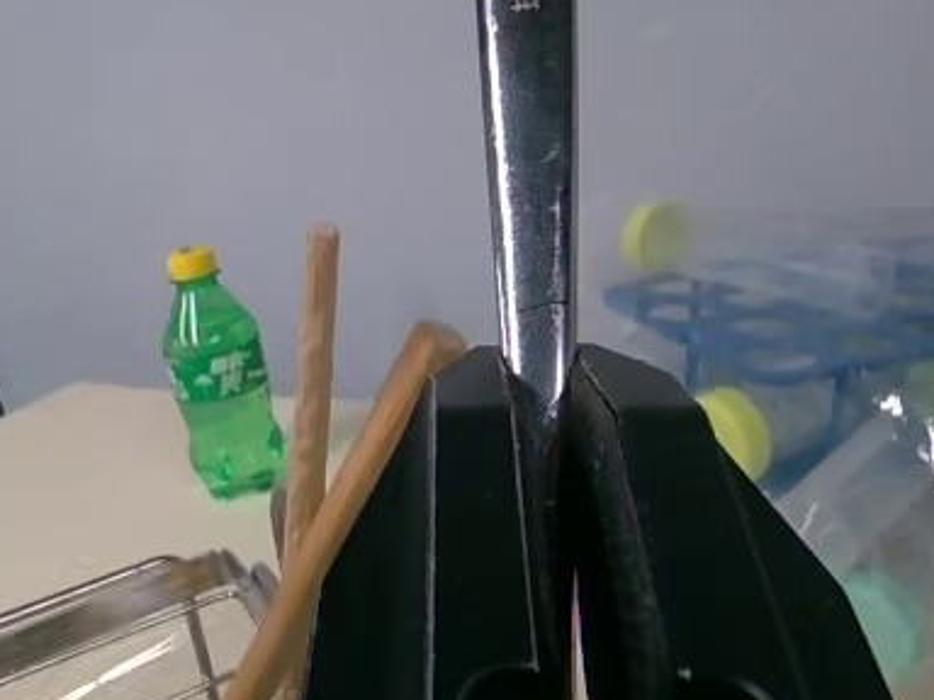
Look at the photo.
estimated width of the green bottle (cm): 6
the green bottle size along longest axis (cm): 16
nearer of the green bottle and the stick at (276, 650): stick
